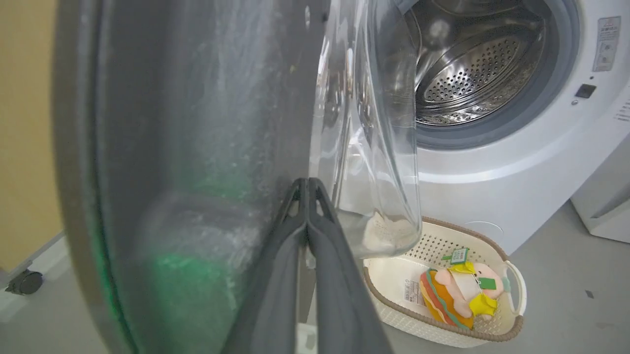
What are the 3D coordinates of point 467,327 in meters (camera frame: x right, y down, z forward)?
(0.314, 0.320, 0.469)

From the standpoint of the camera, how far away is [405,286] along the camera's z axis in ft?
1.967

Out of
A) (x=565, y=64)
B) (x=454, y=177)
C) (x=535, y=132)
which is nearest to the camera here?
(x=565, y=64)

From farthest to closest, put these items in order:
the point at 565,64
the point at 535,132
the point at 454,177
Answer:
the point at 454,177 > the point at 535,132 > the point at 565,64

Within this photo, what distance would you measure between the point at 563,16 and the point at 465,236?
446 mm

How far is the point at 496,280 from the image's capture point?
0.474m

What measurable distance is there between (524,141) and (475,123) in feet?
0.309

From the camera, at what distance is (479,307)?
0.460m

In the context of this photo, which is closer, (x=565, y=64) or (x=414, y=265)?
(x=565, y=64)

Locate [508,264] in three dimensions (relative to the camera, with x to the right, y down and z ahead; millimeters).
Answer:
(409, 198, 484)

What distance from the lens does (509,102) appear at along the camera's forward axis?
17.92 inches

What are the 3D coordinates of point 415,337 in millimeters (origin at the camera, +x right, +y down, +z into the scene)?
(228, 368, 515)

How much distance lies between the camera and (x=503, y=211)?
54.3 cm

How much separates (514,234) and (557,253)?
249mm

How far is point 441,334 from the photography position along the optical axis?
434 millimetres

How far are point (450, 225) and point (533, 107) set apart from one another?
11.51 inches

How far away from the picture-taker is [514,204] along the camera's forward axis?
524mm

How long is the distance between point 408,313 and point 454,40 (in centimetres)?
69.7

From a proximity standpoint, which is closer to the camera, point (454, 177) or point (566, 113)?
point (566, 113)

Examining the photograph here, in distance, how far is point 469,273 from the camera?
19.48 inches

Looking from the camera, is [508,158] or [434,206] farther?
[434,206]

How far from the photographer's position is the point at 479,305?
46.0 cm

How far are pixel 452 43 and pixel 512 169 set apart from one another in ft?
1.310
